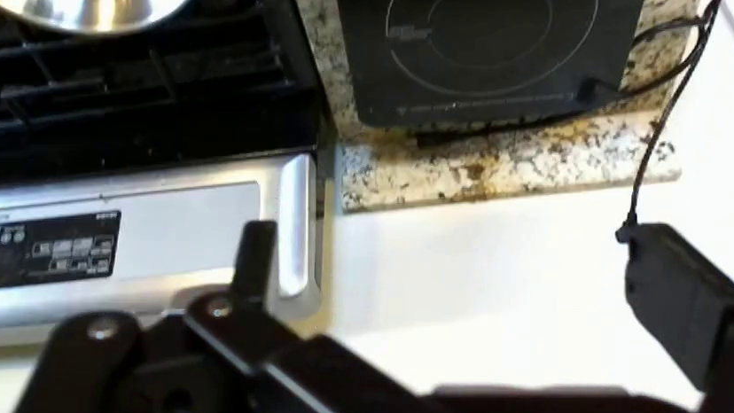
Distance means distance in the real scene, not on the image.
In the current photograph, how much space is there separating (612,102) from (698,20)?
13.4 cm

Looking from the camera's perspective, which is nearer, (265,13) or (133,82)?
(265,13)

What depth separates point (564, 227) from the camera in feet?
2.590

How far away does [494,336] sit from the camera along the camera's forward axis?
729 mm

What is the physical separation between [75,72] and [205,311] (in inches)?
28.77

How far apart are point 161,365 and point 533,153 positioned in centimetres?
77.6

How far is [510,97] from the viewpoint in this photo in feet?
2.416

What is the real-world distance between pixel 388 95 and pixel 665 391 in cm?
41.6

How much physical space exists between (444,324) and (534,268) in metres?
0.125

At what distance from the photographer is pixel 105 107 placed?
31.60 inches

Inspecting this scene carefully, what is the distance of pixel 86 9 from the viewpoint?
60.6 centimetres

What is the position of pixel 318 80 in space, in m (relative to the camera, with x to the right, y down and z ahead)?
(-0.059, -0.153, 0.783)

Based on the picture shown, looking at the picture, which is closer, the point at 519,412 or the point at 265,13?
the point at 519,412

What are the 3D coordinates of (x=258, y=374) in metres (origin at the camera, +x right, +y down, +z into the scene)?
(-0.016, 0.024, 0.094)

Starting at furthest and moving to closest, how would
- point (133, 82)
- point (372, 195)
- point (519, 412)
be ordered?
1. point (372, 195)
2. point (133, 82)
3. point (519, 412)

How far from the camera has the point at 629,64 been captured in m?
0.771

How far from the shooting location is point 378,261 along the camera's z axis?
0.806 metres

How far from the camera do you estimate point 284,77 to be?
2.518 feet

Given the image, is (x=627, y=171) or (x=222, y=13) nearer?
(x=222, y=13)

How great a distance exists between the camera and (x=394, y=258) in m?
0.804

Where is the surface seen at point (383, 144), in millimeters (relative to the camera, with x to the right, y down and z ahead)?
(22, -84, 887)

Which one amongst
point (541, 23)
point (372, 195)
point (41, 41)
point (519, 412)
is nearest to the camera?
point (519, 412)

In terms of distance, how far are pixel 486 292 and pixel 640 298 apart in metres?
0.607
